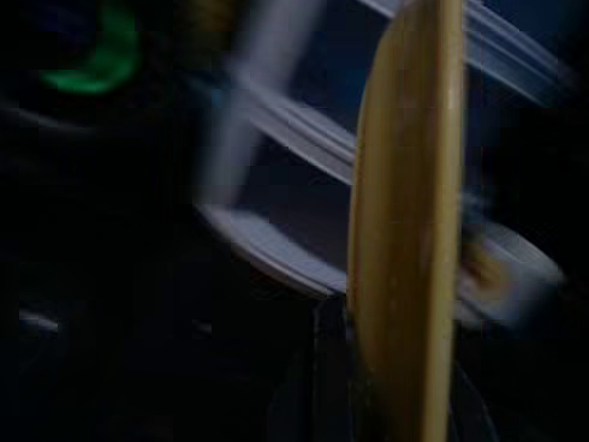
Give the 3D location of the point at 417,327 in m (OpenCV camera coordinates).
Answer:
(0.016, 0.014, 0.062)

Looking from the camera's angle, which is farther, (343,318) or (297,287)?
(297,287)

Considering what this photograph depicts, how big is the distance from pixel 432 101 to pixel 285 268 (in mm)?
367

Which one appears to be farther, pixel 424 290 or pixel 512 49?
pixel 512 49

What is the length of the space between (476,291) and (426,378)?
45.7 centimetres

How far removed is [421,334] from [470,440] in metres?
0.02

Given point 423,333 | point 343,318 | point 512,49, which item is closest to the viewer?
point 423,333

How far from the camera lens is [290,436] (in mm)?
69

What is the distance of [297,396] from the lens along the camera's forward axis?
74 millimetres

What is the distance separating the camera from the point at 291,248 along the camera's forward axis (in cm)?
43.7

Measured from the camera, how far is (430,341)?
0.06 meters

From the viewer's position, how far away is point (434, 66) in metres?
0.07

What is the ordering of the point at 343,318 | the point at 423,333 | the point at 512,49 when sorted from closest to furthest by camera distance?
the point at 423,333
the point at 343,318
the point at 512,49

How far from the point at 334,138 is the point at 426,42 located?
1.081 ft

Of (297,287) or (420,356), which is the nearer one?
(420,356)

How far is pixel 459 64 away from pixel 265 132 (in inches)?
13.89

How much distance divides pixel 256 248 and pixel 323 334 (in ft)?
1.15

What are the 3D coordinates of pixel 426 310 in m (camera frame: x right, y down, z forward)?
(0.017, 0.011, 0.060)

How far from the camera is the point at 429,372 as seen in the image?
59 millimetres

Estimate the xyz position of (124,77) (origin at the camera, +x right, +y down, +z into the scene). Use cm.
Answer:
(-13.1, -11.1, 39.2)

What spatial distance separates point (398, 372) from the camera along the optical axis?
2.66 inches

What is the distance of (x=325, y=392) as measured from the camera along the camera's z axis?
7.3 cm

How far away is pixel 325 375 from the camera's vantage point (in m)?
0.08
